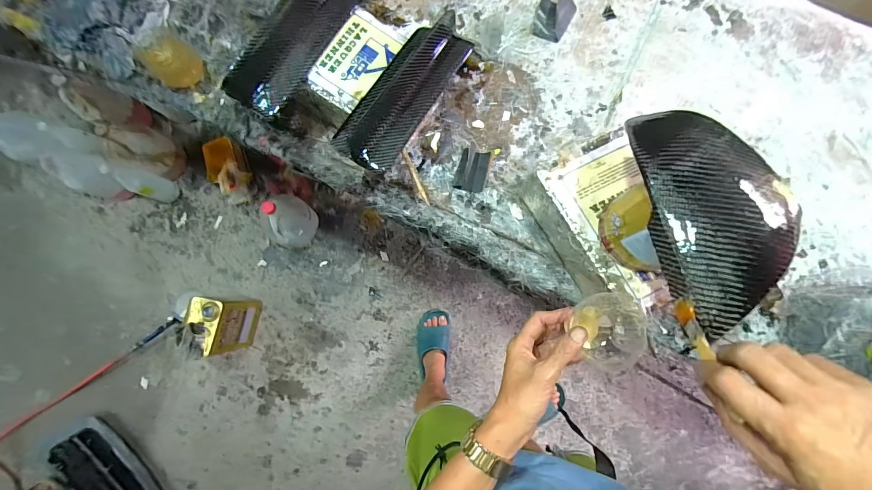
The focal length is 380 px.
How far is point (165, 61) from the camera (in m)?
0.640
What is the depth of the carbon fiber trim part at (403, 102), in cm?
55.5
